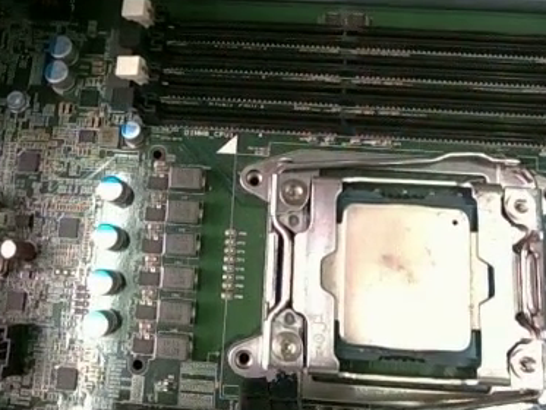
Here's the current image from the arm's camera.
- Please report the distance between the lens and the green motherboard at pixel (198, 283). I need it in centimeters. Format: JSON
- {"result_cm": 18.3}
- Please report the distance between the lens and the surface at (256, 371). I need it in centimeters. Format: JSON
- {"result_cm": 17.7}
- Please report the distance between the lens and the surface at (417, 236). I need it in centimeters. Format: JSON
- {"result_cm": 17.9}
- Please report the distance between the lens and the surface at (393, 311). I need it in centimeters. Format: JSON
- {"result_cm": 17.6}
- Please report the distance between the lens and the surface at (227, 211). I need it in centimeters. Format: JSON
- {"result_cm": 18.6}
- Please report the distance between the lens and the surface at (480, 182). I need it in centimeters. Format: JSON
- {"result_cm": 18.6}
